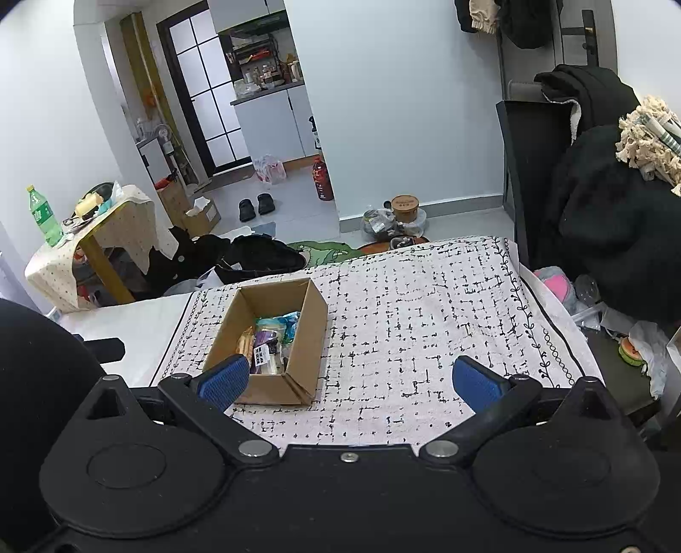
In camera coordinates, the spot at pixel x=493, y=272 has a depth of 570 mm.
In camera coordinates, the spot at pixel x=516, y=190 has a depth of 510 mm.
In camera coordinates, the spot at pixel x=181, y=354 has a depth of 615 mm.
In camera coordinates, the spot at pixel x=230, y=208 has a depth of 2343 mm.
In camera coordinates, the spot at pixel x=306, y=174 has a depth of 2469 mm.
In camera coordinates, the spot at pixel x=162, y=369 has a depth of 597 mm.
